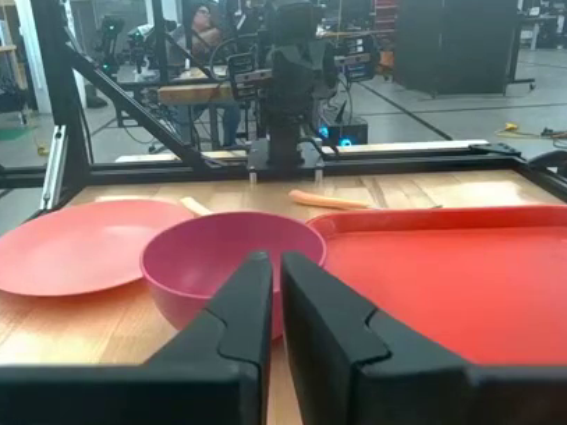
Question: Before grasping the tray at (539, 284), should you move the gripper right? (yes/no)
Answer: Yes.

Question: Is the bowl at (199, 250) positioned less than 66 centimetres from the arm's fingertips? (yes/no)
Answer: Yes.

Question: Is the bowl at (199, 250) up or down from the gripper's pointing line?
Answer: Down.

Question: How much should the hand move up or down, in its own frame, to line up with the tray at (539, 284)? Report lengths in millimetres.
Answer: Down 168 millimetres.

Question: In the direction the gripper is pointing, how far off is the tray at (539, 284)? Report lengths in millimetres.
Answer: 268 millimetres.

